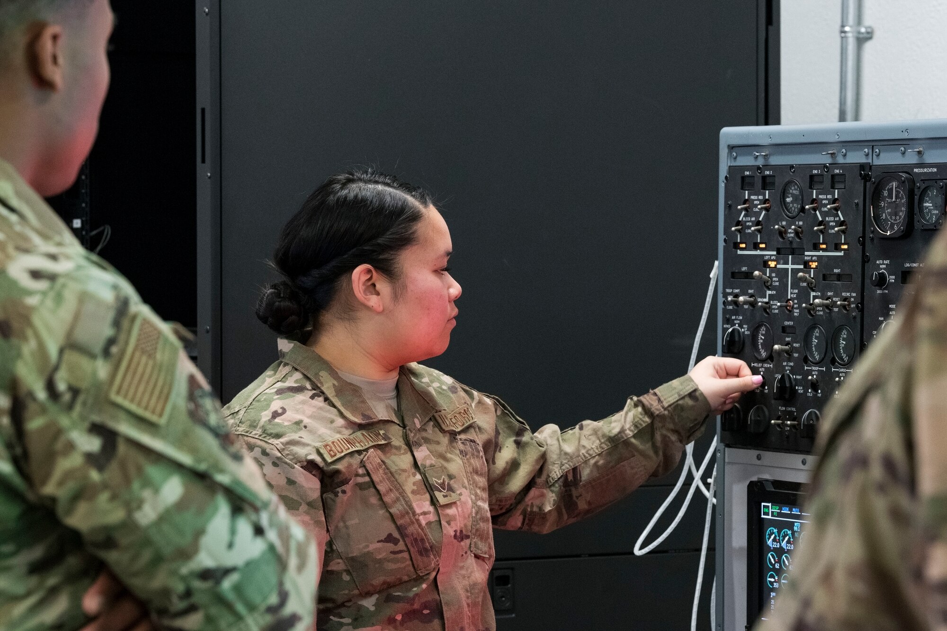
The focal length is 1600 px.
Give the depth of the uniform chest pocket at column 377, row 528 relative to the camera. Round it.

189 centimeters

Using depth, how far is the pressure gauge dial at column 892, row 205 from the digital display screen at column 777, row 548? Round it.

44 centimeters

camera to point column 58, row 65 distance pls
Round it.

128 centimeters

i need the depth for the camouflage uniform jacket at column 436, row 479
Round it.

194 centimeters

